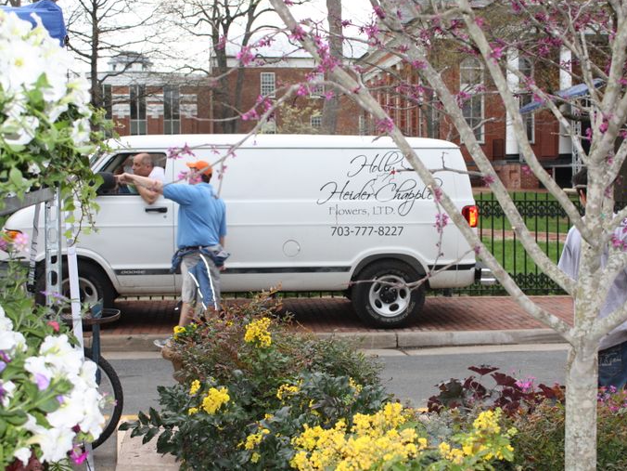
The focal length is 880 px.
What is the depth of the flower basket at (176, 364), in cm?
563.3
